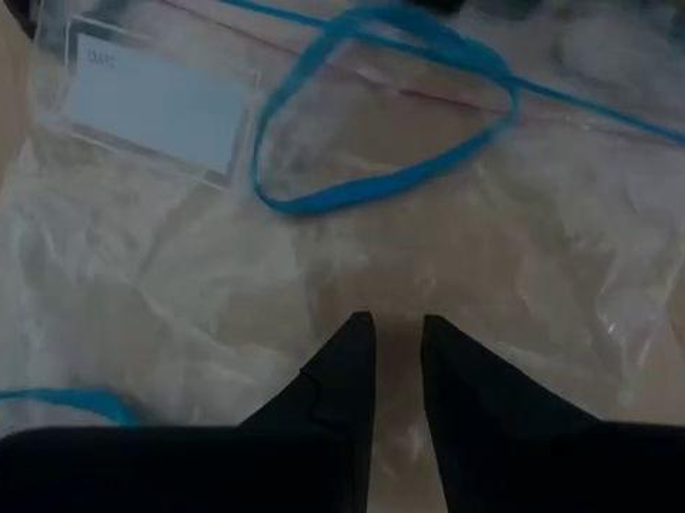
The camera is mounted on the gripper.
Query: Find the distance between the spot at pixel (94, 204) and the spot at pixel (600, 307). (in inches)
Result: about 5.2 inches
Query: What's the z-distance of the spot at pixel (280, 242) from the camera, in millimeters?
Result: about 119 millimeters
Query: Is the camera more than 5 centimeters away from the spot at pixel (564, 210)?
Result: yep
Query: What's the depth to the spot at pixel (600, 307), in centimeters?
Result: about 11.3 centimeters
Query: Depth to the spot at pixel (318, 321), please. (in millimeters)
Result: about 115 millimeters
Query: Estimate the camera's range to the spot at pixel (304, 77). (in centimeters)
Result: about 12.5 centimeters
